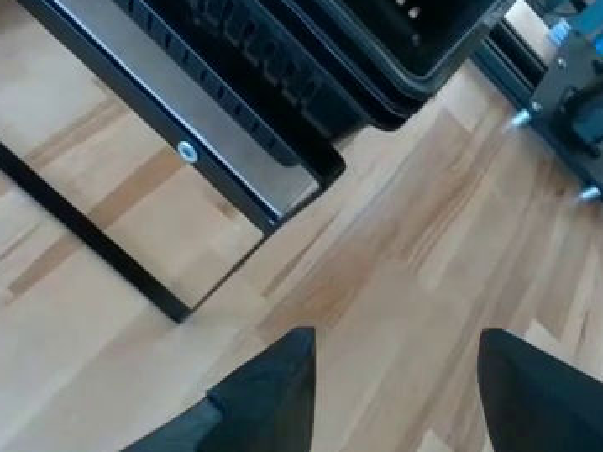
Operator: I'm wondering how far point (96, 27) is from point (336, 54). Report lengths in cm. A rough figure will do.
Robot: It comes to 9 centimetres.
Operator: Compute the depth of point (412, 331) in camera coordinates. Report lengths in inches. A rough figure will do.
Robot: Its depth is about 14 inches.
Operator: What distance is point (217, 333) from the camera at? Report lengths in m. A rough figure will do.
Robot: Point (217, 333) sits about 0.30 metres away.
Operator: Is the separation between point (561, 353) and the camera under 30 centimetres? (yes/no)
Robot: No.
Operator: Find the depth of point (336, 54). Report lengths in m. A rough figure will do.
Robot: 0.12 metres.
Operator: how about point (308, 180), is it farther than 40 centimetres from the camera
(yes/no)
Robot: No.
